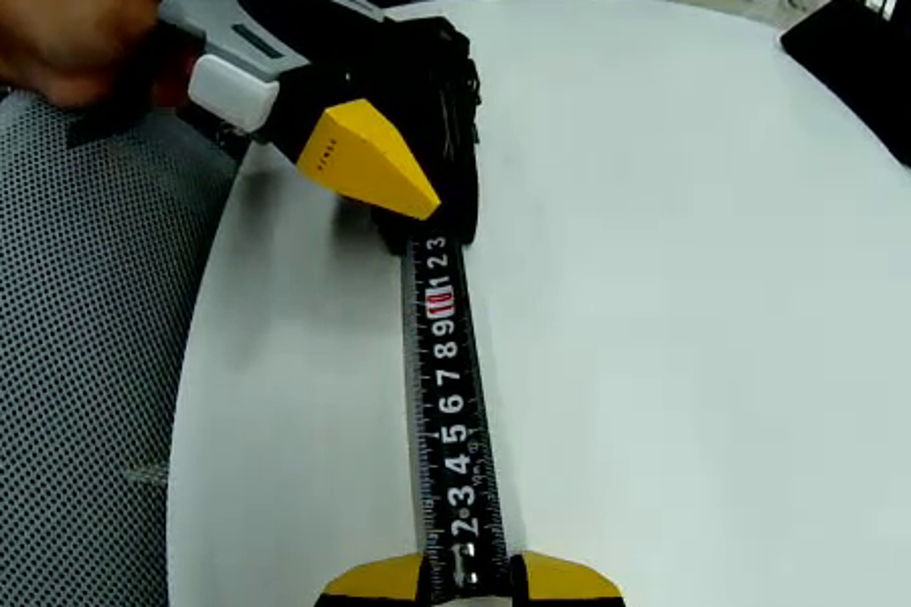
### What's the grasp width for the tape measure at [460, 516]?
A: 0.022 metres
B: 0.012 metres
A: 0.022 metres

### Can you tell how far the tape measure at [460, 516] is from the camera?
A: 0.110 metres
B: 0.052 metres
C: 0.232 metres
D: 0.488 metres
A: 0.110 metres

